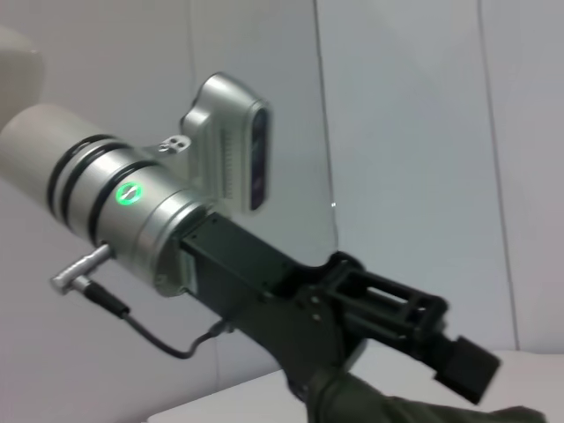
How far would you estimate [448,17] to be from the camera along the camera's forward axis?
110.6cm

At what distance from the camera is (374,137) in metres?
1.23

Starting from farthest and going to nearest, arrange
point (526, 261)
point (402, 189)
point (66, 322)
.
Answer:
point (402, 189)
point (526, 261)
point (66, 322)

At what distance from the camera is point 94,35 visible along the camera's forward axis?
906 millimetres

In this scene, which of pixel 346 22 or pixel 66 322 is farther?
pixel 346 22

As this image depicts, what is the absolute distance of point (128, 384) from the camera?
0.88 meters

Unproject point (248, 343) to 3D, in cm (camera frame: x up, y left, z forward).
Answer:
(-26.2, 7.7, 107.5)

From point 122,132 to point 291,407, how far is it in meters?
0.54

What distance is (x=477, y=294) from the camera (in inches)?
42.05

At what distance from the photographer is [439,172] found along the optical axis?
1123mm

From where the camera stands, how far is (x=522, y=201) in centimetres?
101.0

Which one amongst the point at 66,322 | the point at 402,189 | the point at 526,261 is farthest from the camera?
the point at 402,189

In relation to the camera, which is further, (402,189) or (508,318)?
(402,189)

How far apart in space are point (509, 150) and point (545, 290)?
0.881 feet

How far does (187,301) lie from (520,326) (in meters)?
0.62

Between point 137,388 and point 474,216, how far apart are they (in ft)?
2.32

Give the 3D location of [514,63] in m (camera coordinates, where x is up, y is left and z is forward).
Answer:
(0.282, -0.428, 1.017)

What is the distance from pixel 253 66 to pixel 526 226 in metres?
0.65

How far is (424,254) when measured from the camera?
3.757ft

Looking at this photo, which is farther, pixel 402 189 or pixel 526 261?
pixel 402 189

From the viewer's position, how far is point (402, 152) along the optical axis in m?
1.18

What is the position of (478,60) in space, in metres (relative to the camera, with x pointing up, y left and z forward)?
(0.302, -0.378, 1.064)

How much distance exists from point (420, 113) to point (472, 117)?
0.12 m
